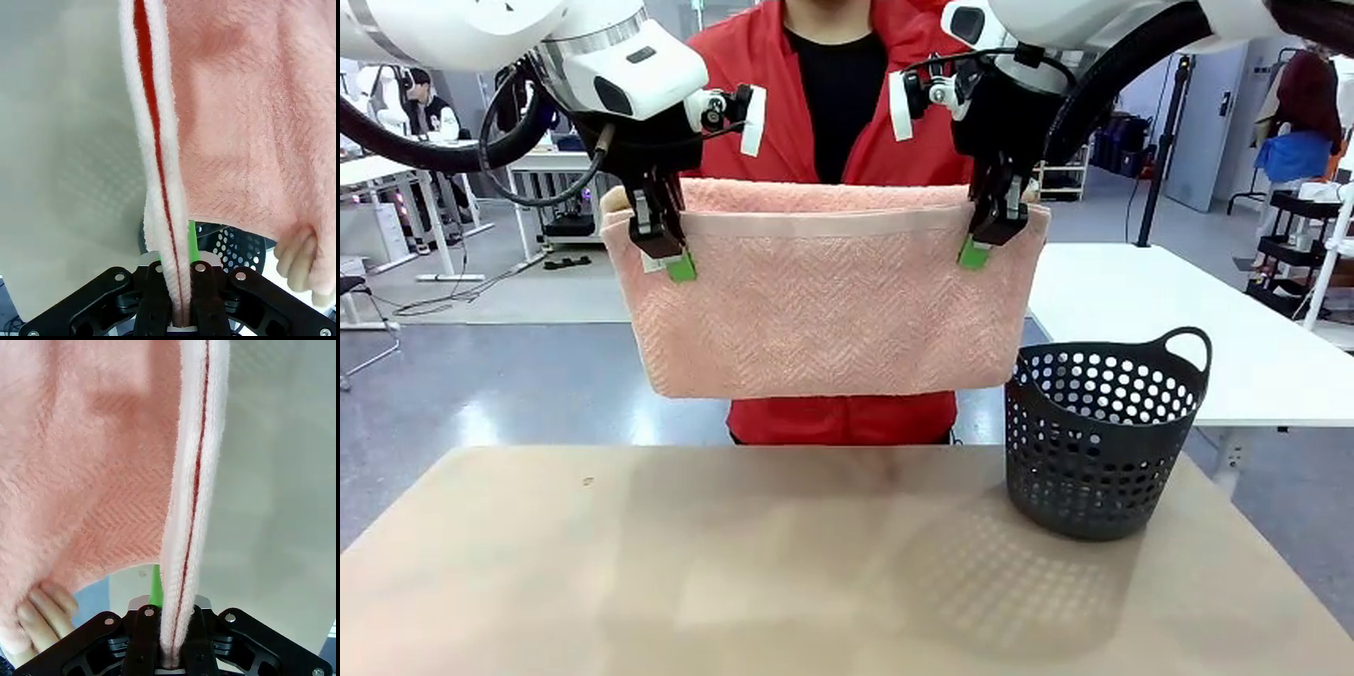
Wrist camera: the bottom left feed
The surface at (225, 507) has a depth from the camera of 52.0 cm.
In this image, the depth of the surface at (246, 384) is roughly 45.4 cm.
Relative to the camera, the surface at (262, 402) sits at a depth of 45.1 cm.
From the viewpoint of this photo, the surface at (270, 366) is 42.7 cm away.
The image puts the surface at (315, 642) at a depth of 50.1 cm.
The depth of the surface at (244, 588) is 54.1 cm.
